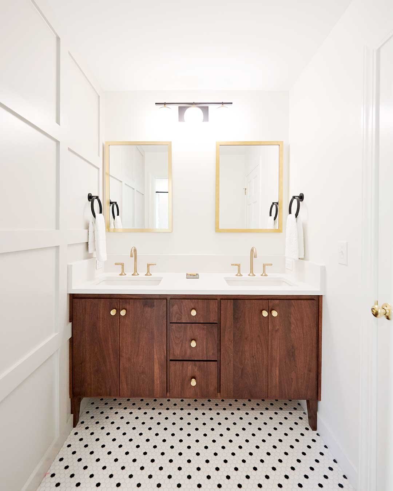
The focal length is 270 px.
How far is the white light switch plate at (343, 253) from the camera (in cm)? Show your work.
Edge pixels: (343, 241), (342, 265)
Physical size ≈ 12.9 cm
Size in the image = √((343 − 342)² + (265 − 241)²) = 24 px
Depth = focal length × physical size ÷ size in the image = 270 × 12.9 ÷ 24 = 145.1 cm
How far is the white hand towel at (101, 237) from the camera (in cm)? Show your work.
Edge pixels: (98, 213), (101, 262)
Physical size ≈ 35.8 cm
Size in the image = √((101 − 98)² + (262 − 213)²) = 49 px
Depth = focal length × physical size ÷ size in the image = 270 × 35.8 ÷ 49 = 197.3 cm
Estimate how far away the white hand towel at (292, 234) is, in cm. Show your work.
Edge pixels: (291, 213), (291, 259)
Physical size ≈ 33.4 cm
Size in the image = 259 − 213 = 46 px
Depth = focal length × physical size ÷ size in the image = 270 × 33.4 ÷ 46 = 196.0 cm
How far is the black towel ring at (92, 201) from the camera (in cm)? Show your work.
Edge pixels: (89, 193), (95, 217)
Physical size ≈ 18.8 cm
Size in the image = √((95 − 89)² + (217 − 193)²) = 25 px
Depth = focal length × physical size ÷ size in the image = 270 × 18.8 ÷ 25 = 203.0 cm
